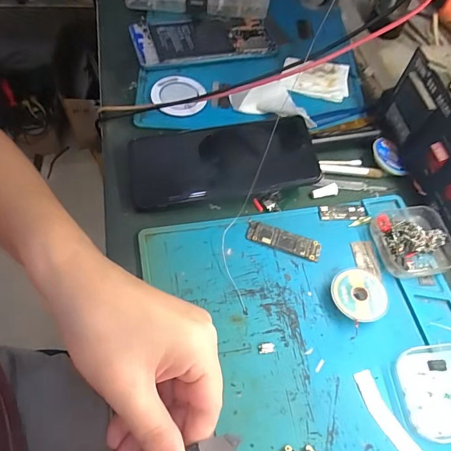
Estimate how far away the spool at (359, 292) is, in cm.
29.4
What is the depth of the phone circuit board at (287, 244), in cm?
31.5
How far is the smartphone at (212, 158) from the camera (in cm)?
33.4
